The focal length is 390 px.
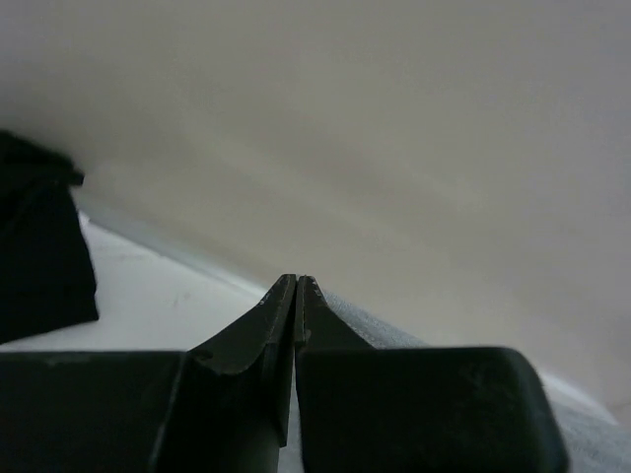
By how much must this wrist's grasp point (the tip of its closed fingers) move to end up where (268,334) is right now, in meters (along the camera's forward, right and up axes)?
(-0.062, -0.004, -0.005)

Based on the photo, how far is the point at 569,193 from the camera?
432 mm

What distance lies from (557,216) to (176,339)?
0.500m

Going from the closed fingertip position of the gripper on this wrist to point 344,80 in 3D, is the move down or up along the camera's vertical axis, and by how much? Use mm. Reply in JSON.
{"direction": "up", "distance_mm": 177}

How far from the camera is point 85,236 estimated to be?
1.717 feet

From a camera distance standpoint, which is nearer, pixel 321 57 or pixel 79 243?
pixel 321 57

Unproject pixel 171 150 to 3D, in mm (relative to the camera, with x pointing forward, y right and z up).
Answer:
(468, -167, 112)

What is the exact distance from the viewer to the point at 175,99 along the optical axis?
1.375ft

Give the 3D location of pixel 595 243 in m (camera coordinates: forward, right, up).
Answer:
(0.478, 0.362, -0.002)

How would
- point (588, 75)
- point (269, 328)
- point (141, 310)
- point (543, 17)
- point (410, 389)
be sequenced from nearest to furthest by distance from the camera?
1. point (410, 389)
2. point (269, 328)
3. point (543, 17)
4. point (588, 75)
5. point (141, 310)

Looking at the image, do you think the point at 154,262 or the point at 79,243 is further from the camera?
the point at 154,262

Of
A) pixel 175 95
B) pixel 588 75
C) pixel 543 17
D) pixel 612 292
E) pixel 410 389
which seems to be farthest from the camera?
pixel 612 292

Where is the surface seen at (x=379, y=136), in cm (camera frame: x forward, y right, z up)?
(41.7, 7.7, 11.5)

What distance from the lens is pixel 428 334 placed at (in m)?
0.668

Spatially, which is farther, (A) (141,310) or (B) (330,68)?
(A) (141,310)

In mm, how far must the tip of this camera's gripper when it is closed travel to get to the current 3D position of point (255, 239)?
415

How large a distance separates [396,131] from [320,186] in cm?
11.4

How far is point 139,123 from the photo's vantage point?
1.469 feet

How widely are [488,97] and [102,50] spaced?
1.288ft

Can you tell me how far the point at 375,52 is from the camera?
0.357 meters

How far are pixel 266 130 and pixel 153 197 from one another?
0.202 m

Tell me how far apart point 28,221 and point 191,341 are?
0.784ft

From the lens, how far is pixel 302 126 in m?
0.421

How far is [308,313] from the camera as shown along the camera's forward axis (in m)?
0.101

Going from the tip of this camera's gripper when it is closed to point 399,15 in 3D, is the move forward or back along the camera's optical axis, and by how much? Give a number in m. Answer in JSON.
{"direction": "forward", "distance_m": 0.183}

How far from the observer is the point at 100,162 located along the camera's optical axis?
1.629 ft

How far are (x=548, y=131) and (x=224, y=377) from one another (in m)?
0.445
